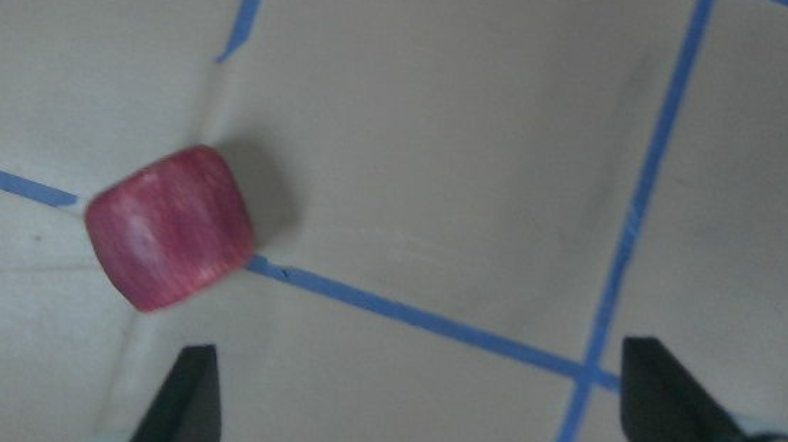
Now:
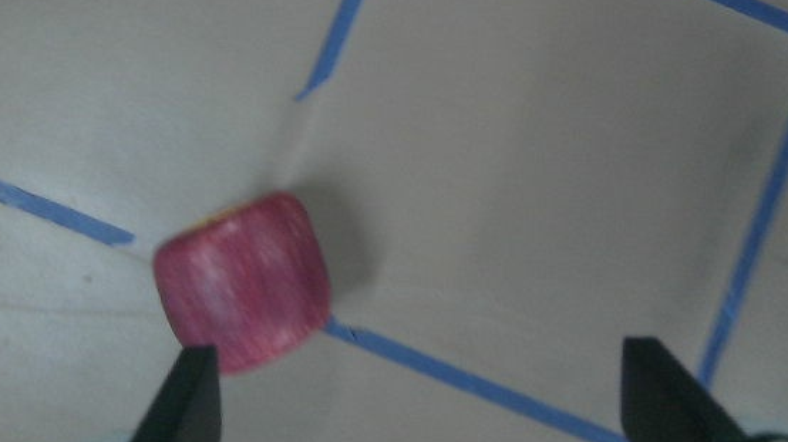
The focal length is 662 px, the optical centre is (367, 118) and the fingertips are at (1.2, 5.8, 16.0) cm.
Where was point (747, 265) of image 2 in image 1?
[647, 187]
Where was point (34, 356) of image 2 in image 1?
out of view
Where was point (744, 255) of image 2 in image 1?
[644, 178]
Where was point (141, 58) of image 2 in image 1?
[69, 34]
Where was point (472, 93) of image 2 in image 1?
[382, 45]
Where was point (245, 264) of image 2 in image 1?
[162, 210]
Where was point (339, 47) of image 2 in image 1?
[254, 10]
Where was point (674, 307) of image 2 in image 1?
[581, 230]
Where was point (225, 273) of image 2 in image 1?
[144, 220]
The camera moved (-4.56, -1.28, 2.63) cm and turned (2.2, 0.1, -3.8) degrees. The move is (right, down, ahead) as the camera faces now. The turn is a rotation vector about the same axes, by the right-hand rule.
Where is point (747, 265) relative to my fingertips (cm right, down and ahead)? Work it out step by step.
In image 1: (647, 187)
Lens distortion: small
Corrected for the turn = (647, 187) rotated by (-2.2, -0.1, 3.8) degrees = (641, 231)
Shift in x = 641 - 747 = -106 px
Pixels from centre = 641 - 367 = 274 px
Depth = (focal length · move right - pixels from centre · move ahead) / shift = (662 · (-4.56) - 274 · 2.63) / (-106) = (-3018.72 - 720.62) / (-106) = -3739.34 / (-106) = 35.3 cm
Right of the camera = (x - centre x) · depth / focal length = (747 - 367) · 35.3 / 662 = 20.3 cm
Down from the camera = (y - centre y) · depth / focal length = (265 - 118) · 35.3 / 662 = 7.8 cm
Offset = (right, down, depth) - fingertips = (20.3, 7.8, 35.3) - (1.2, 5.8, 16.0) = (19.1, 2.0, 19.3) cm
Would closing now pinch that exact spot? no
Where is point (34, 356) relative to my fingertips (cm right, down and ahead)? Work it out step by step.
In image 1: out of view, so can't triangulate
Estimated depth ≈ 33.5 cm
Right of the camera = (x - centre x) · depth / focal length = (34 - 367) · 33.5 / 662 = -16.9 cm
Down from the camera = (y - centre y) · depth / focal length = (356 - 118) · 33.5 / 662 = 12.0 cm
Offset = (right, down, depth) - fingertips = (-16.9, 12.0, 33.5) - (1.2, 5.8, 16.0) = (-18.1, 6.2, 17.5) cm
Would closing now pinch that exact spot? no
